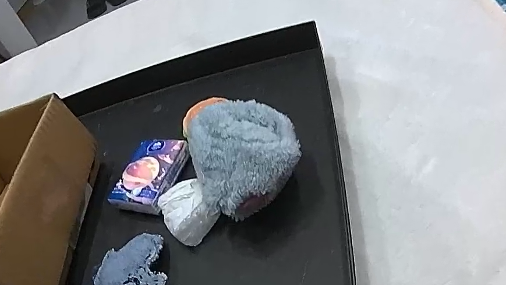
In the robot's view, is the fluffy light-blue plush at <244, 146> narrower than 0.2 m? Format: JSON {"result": true}
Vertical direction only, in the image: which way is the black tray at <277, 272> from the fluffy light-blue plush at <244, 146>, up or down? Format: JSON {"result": "down"}
